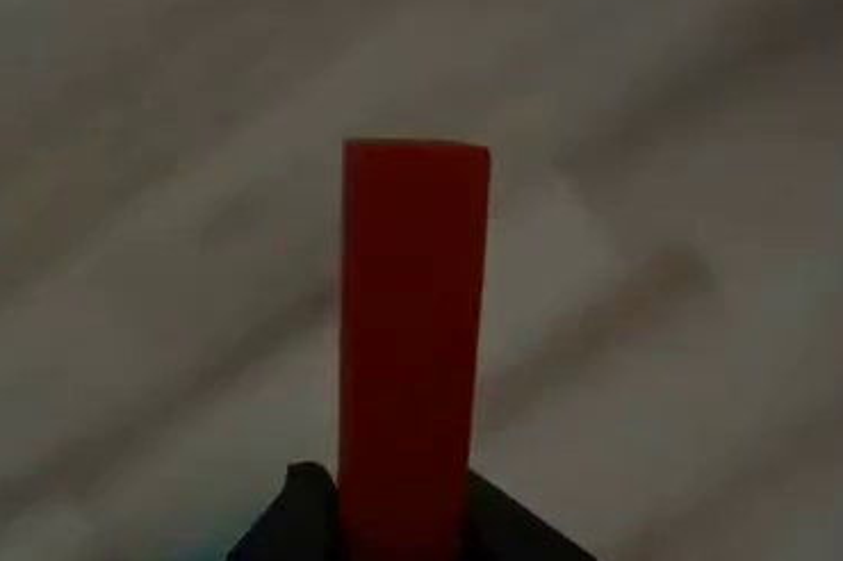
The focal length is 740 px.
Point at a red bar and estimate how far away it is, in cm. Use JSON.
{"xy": [418, 181], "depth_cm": 7.3}
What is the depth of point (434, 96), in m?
0.24
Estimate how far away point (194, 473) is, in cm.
26.0
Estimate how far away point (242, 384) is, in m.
0.25
